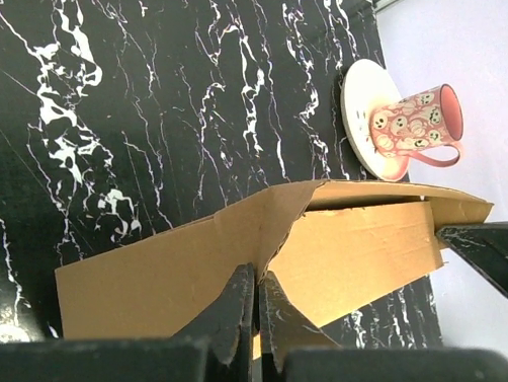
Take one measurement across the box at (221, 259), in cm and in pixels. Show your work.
Actual size ≈ 30.7 cm
Edges: (55, 271), (438, 244)
Size in the image = √((438 − 55)² + (271 − 244)²) = 384 px
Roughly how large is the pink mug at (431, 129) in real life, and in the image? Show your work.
Actual size ≈ 13.0 cm
Edges: (378, 149), (461, 119)
Size in the image = √((461 − 378)² + (149 − 119)²) = 88 px
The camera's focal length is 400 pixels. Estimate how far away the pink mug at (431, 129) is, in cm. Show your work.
Depth = focal length × actual size / size in the image = 400 × 13.0 / 88 = 59.1 cm
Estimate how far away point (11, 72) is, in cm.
29.7
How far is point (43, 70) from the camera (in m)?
0.313
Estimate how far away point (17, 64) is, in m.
0.301
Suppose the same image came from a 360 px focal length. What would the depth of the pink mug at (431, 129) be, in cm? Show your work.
Depth = focal length × actual size / size in the image = 360 × 13.0 / 88 = 53.2 cm
